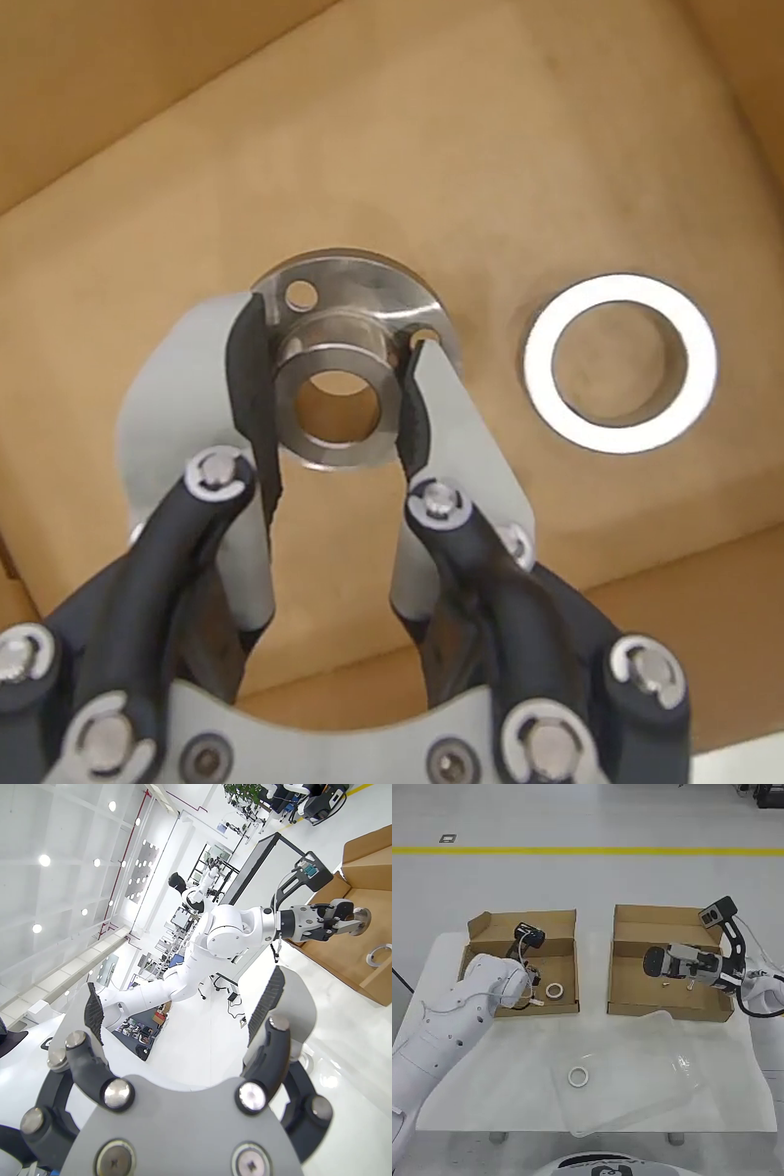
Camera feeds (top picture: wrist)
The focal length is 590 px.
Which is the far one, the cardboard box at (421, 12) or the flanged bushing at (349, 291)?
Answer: The cardboard box
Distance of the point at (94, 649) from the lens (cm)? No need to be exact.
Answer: 7 centimeters
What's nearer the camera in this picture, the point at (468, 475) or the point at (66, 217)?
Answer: The point at (468, 475)
